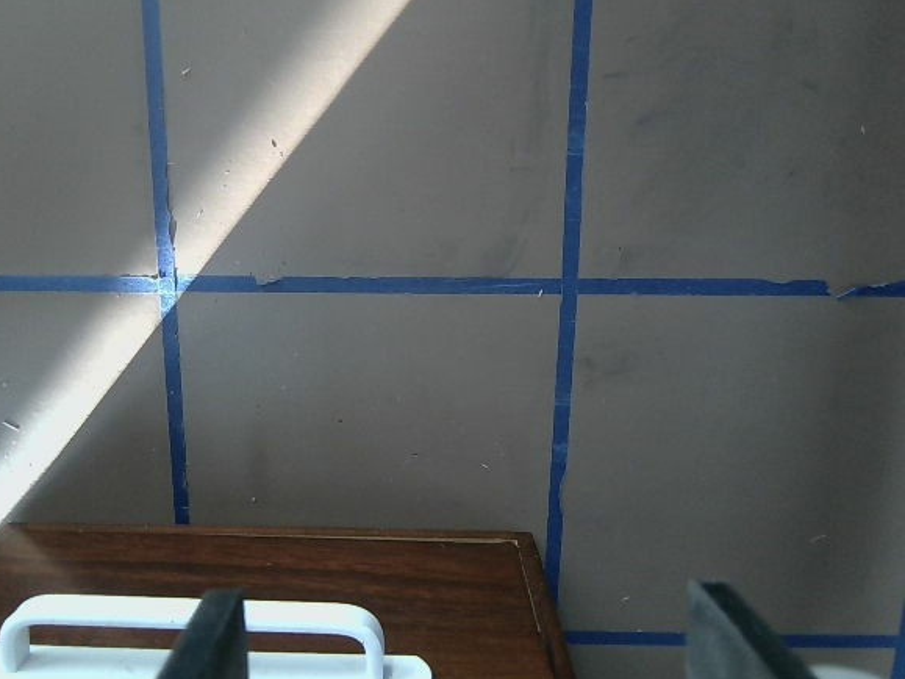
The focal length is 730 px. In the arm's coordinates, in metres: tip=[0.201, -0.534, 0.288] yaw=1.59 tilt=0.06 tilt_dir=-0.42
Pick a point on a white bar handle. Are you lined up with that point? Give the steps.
White bar handle: pixel (135, 612)
Where the gripper would land: (444, 356)
Error right in the picture: about -0.135 m
Error up in the picture: about -0.079 m
Picture right, in the arm's axes = (cos(yaw), sin(yaw)) = (cos(1.59), sin(1.59)) = (-0.019, 1.000)
Picture up, in the arm's axes = (-sin(yaw), cos(yaw)) = (-1.000, -0.019)
Move = error right * picture right + error up * picture up = -0.135 * (-0.019, 1.000) + (-0.079) * (-1.000, -0.019) = (0.082, -0.133) m
New position = tip + move = (0.201, -0.534) + (0.082, -0.133) = (0.283, -0.667) m
Distance to move = sqrt(0.082^2 + (-0.133)^2) = 0.156 m
Lined up (within 0.02 m)? 0.156 >= 0.02, so no
